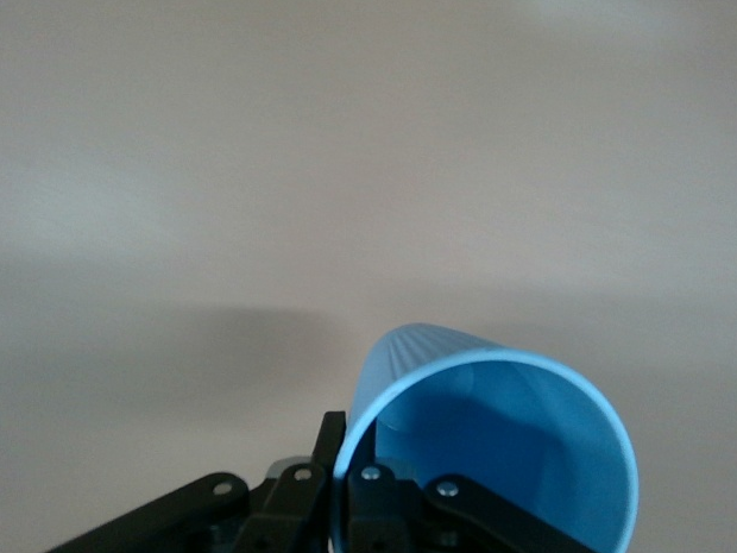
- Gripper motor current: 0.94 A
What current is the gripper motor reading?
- The gripper motor current reads 0.94 A.
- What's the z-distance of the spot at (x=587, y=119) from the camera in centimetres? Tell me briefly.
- 34.7 centimetres.
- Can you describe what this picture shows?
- A black gripper holds a light blue cup by its rim, with a plain greyish surface behind it.
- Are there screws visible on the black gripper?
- Yes, several.
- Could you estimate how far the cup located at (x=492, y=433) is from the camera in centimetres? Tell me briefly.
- Approximately 21.0 centimetres.
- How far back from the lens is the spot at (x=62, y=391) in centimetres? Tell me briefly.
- About 31.3 centimetres from the camera.
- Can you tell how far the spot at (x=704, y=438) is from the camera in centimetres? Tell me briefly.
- The depth is 36.3 centimetres.
